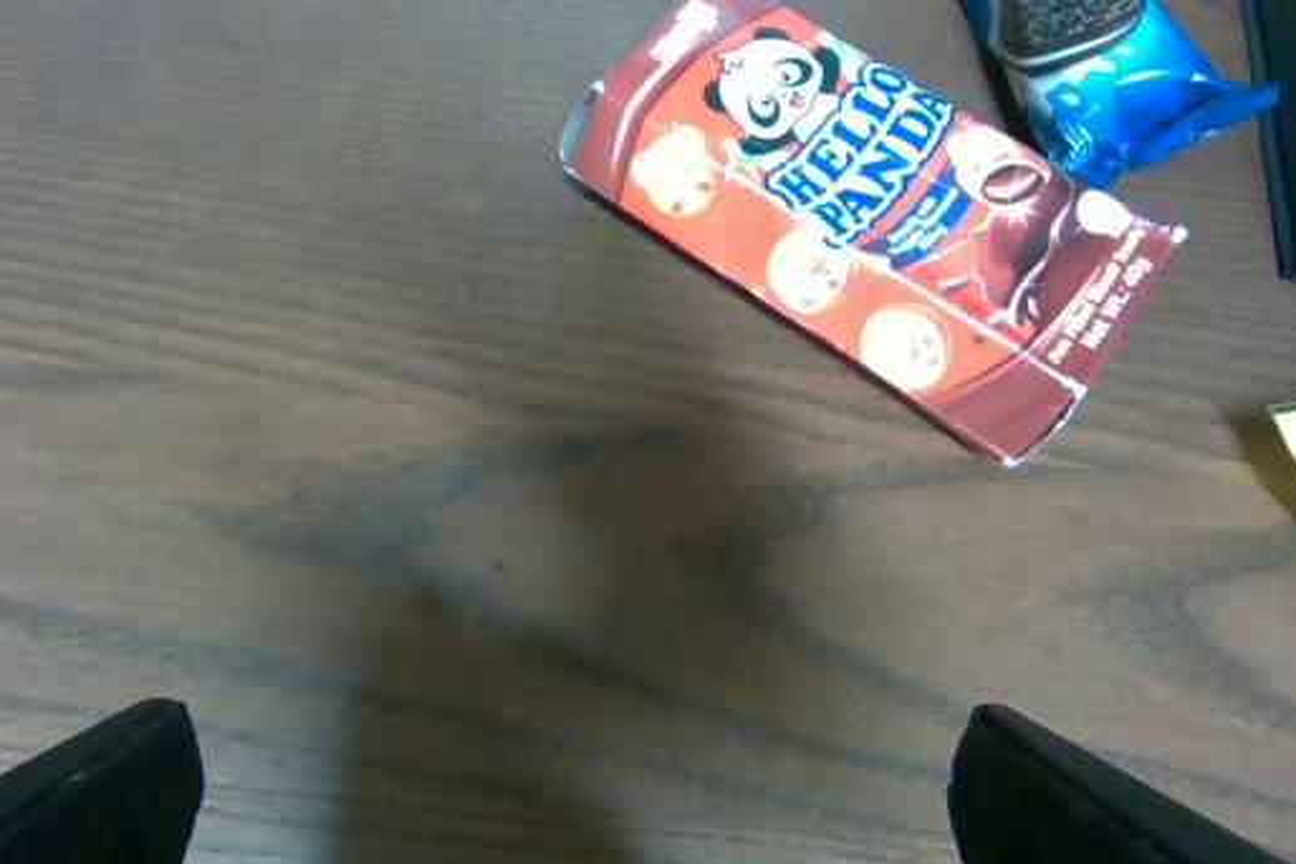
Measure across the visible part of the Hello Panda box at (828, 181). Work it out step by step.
Physical size: about 13.6 cm
Endpoints: (629, 58), (1108, 356)
Size in pixels = sqrt((1108 - 629)^2 + (356 - 58)^2) = 564 px
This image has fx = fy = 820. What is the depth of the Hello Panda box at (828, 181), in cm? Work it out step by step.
Depth = focal length * physical size / size in pixels = 820 * 13.6 / 564 = 19.8 cm
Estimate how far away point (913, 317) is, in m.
0.195
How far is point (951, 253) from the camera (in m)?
0.195
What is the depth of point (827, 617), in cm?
20.2
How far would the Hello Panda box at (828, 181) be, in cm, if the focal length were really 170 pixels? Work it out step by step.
Depth = focal length * physical size / size in pixels = 170 * 13.6 / 564 = 4.1 cm
